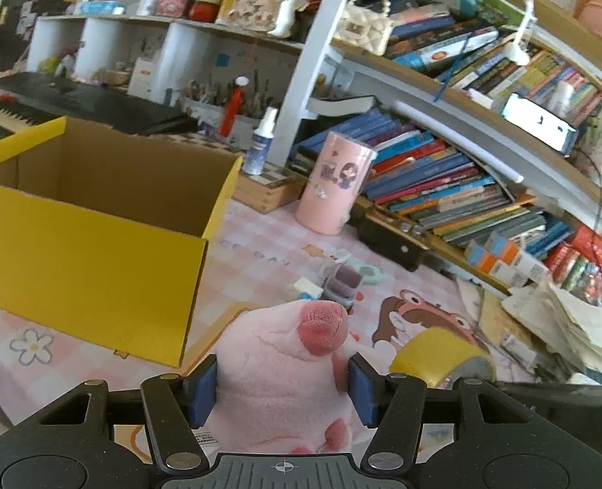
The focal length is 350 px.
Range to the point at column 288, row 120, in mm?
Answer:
~654 mm
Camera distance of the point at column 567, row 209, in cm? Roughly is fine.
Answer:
~65 cm
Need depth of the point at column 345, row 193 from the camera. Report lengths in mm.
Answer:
~549 mm
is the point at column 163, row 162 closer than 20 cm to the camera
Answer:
No
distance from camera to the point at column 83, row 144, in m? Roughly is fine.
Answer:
~0.35 m
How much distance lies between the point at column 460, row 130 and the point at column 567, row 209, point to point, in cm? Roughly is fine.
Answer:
~33 cm
